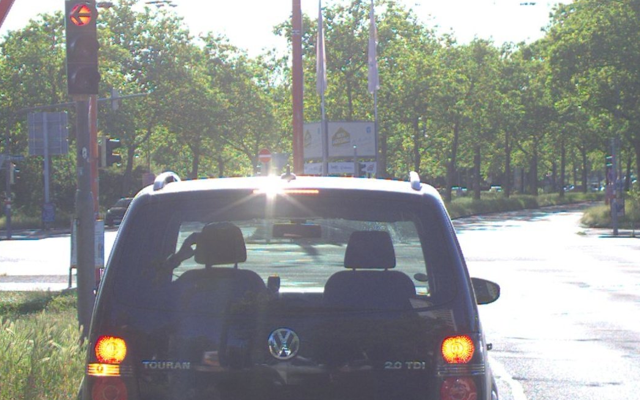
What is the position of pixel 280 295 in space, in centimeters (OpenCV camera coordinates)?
(-18, 44, 973)

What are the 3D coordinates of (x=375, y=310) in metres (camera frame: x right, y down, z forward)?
(0.21, 0.42, 8.10)

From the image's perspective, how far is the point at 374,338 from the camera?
8014mm

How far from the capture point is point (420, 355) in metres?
8.00

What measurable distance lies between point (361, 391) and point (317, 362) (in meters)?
0.21

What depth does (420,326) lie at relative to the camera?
801 centimetres

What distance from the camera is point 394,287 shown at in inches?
381

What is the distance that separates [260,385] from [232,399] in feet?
1.30

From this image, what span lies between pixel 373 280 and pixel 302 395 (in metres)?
0.53

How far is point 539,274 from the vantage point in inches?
1661

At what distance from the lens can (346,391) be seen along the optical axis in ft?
26.4

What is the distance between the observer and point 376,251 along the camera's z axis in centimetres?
814

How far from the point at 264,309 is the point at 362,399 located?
5.91 feet

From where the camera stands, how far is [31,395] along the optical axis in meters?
13.6

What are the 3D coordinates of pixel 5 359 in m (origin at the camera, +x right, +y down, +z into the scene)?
(-2.03, 1.02, 13.52)

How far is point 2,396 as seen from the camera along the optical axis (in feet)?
44.9
